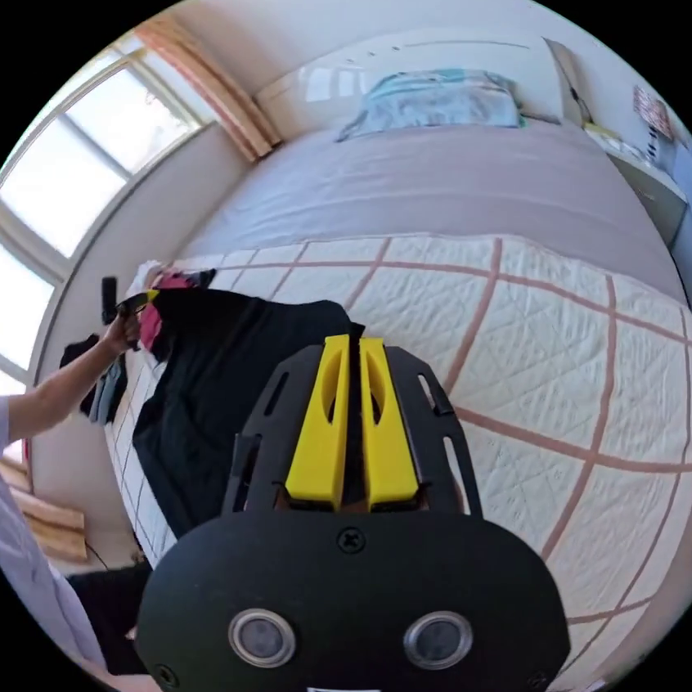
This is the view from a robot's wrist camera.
Please report how much more distance separates the camera from pixel <307, 246> than from pixel <216, 487>.

Looks like 0.196m.

Is the separation between pixel <217, 327> and the camera under 1m?

yes

Determine whether pixel <350, 177> is positioned farther from the camera than pixel <429, 238>.

yes

Depth reading at pixel <213, 455>?

I'd estimate 0.355m.

So how far away from us is pixel <217, 329> in this picture?

0.504m, roughly.

